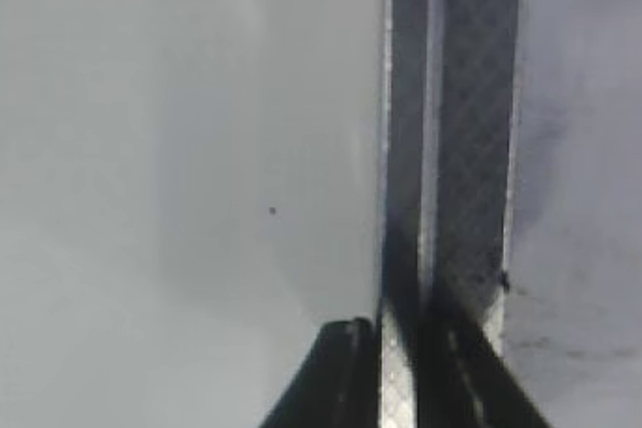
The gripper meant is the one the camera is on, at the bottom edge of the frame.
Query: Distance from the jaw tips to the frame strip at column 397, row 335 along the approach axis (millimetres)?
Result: 12
